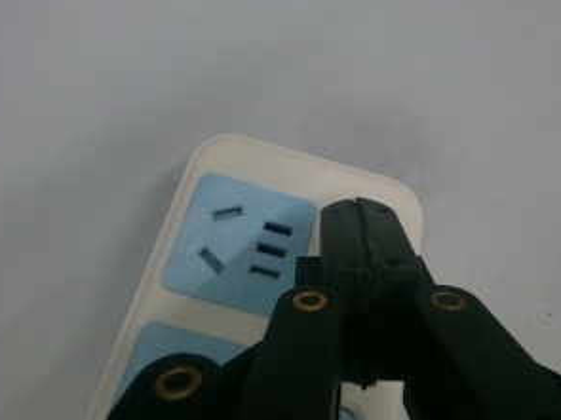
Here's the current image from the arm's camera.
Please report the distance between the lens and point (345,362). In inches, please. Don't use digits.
three inches
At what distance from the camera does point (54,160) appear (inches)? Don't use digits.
six inches
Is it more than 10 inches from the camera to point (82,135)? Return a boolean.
false
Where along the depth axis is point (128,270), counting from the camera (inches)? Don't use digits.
five inches
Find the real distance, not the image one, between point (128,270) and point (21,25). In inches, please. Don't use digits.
four inches
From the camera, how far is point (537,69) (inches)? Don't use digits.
seven inches
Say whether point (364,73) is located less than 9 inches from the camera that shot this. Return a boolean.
true
